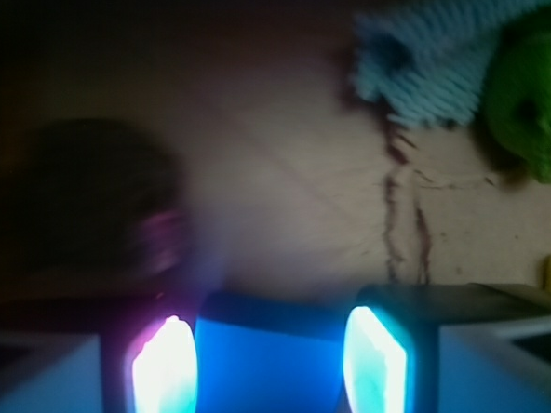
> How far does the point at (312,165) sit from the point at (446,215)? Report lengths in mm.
53 mm
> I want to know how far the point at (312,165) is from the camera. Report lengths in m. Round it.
0.11 m
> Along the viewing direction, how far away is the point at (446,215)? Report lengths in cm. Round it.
11 cm
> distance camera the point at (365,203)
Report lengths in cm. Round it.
11 cm
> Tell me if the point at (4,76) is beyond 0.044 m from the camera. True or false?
True
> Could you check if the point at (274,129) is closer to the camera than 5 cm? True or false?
False
